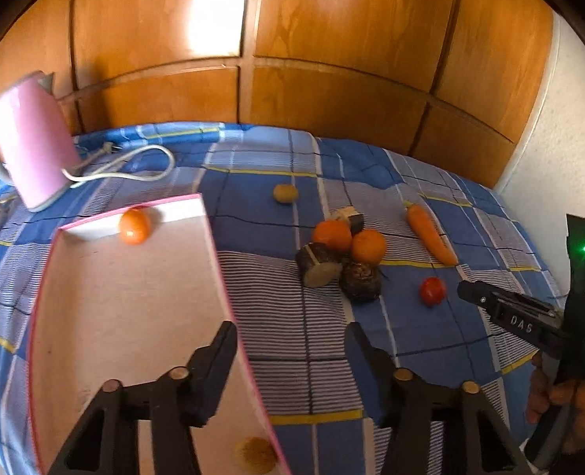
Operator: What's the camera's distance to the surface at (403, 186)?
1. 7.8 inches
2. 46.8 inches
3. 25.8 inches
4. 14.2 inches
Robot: 4
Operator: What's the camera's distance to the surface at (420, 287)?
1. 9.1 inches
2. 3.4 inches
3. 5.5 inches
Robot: 1
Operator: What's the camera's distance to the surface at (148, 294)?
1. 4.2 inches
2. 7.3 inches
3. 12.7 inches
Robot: 2
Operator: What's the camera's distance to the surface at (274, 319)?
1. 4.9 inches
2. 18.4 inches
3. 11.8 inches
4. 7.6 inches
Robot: 4
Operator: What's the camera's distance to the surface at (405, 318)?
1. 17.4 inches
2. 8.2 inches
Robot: 2
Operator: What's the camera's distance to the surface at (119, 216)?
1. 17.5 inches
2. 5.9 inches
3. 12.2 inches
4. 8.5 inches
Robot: 4
